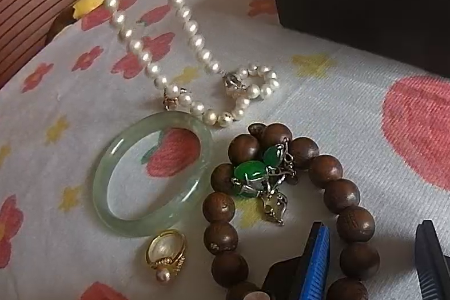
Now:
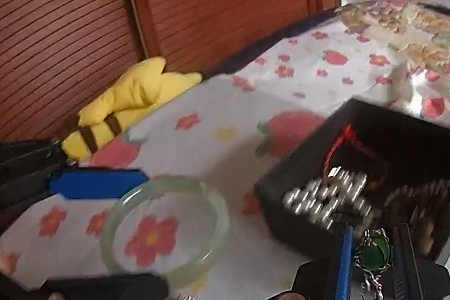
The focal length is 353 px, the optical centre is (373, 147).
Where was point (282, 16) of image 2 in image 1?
out of view
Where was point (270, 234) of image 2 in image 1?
[276, 20]
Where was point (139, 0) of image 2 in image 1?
out of view
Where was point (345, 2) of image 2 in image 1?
out of view
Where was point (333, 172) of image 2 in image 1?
out of view
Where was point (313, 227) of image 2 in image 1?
out of view
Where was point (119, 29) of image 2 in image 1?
out of view
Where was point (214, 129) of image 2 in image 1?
out of view
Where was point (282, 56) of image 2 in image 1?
out of view
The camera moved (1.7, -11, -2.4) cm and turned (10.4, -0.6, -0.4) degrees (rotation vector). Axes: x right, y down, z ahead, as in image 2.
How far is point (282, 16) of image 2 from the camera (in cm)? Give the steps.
In image 1: out of view, so can't triangulate
Depth by eye ≈ 119.2 cm
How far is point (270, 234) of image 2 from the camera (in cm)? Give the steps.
In image 1: (276, 20)
Lens distortion: too large to triangulate
Depth by eye ≈ 25.5 cm
